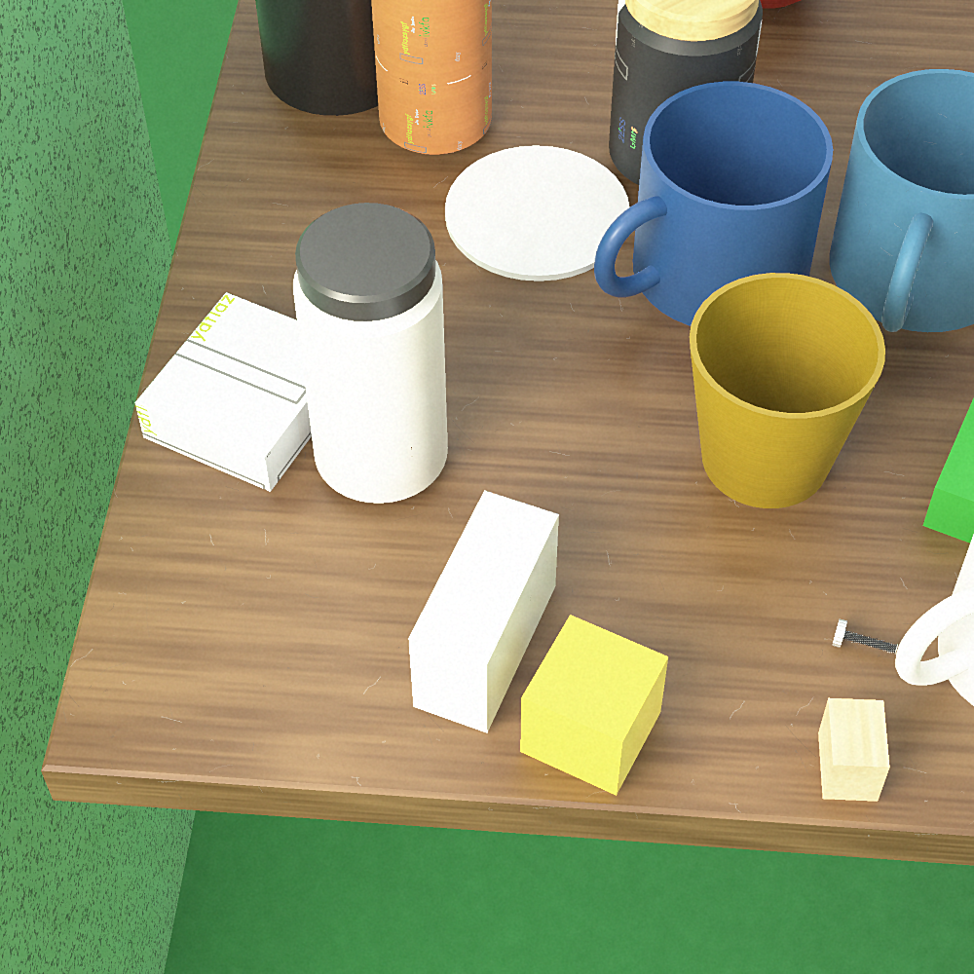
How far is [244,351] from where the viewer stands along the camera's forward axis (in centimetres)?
86.1

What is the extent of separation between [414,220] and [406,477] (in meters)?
0.126

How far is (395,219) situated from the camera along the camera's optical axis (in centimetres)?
75.7

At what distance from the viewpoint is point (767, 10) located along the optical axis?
1.056 m

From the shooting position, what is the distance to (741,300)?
0.821 m

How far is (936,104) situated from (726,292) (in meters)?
0.179

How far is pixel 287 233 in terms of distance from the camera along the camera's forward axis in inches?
37.30

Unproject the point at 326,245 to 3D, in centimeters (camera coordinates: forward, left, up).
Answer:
(74.8, 6.6, 9.9)

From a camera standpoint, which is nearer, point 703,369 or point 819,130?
point 703,369

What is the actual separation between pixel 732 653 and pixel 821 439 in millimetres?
100

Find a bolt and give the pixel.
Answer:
(860, 639)

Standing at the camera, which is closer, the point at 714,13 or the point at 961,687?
the point at 961,687

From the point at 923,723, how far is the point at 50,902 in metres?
0.626

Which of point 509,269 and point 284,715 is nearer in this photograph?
point 284,715

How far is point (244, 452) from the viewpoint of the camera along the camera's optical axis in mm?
829

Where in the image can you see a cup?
(779, 369)

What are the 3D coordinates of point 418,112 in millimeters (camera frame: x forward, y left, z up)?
(953, 36, 196)

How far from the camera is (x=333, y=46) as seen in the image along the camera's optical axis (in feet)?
3.165

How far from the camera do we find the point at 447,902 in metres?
1.551
